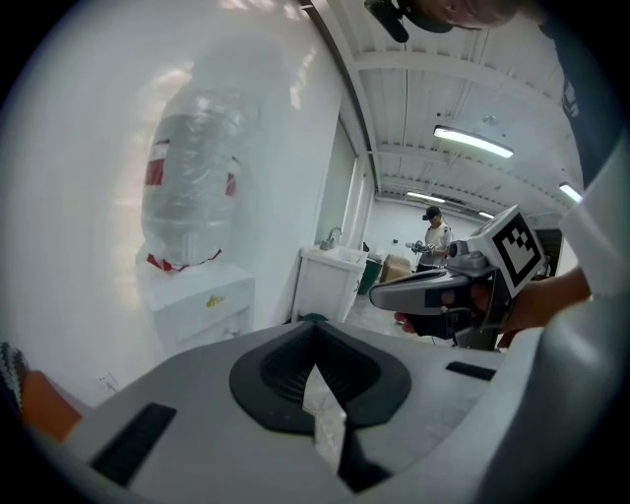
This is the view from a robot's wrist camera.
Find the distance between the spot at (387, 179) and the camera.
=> Roughly 3.90 m
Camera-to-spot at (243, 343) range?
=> Roughly 0.07 m
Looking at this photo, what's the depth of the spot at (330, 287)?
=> Roughly 1.17 m
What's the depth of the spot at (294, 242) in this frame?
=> Roughly 1.12 m
